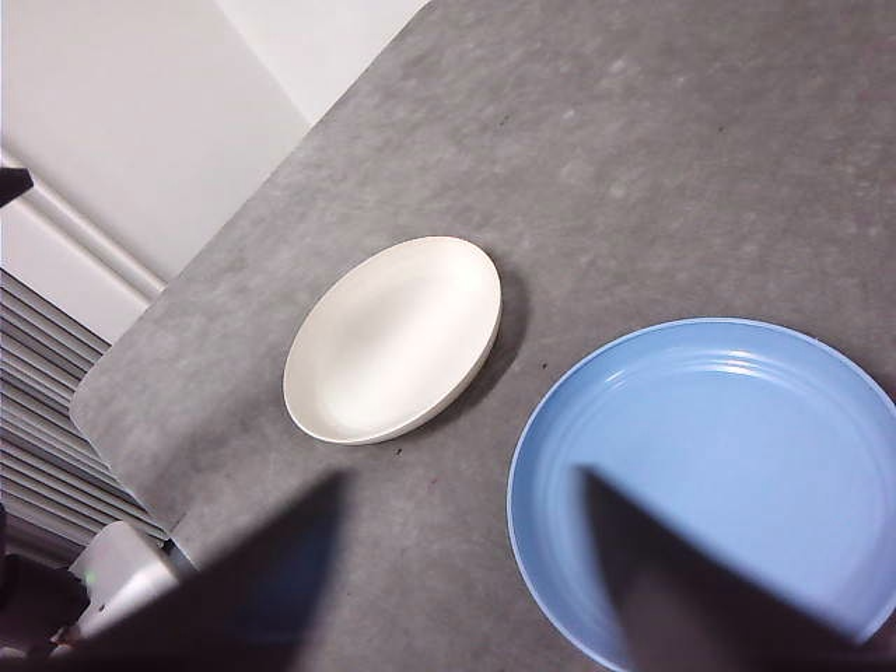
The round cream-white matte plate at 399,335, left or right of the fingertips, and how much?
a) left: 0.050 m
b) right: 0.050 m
a
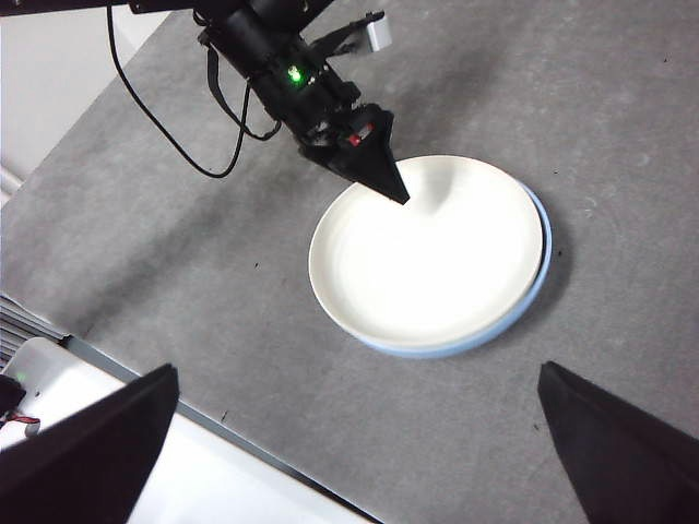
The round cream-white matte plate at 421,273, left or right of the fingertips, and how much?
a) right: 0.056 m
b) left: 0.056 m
a
